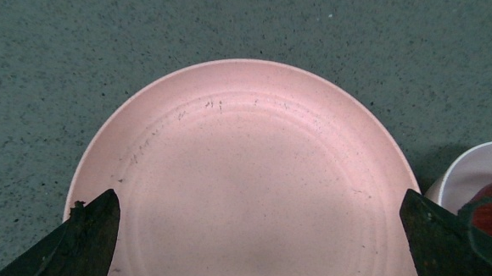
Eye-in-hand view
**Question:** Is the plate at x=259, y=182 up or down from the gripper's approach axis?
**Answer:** down

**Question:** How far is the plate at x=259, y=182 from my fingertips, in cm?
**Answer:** 14.1 cm

